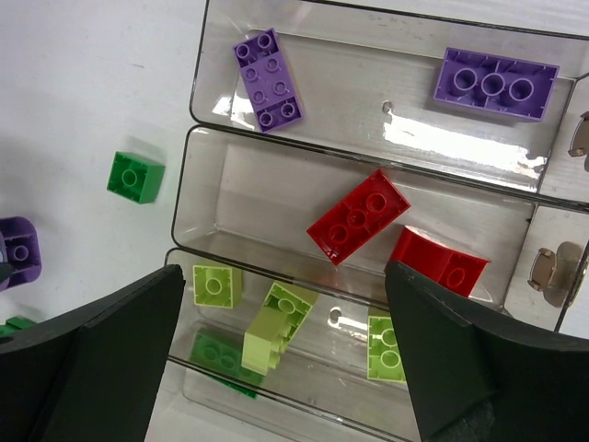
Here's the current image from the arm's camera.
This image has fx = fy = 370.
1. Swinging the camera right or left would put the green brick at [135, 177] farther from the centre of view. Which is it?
right
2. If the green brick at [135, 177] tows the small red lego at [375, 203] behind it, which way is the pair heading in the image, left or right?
left
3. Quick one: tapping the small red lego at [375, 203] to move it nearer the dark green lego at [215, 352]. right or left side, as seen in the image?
right
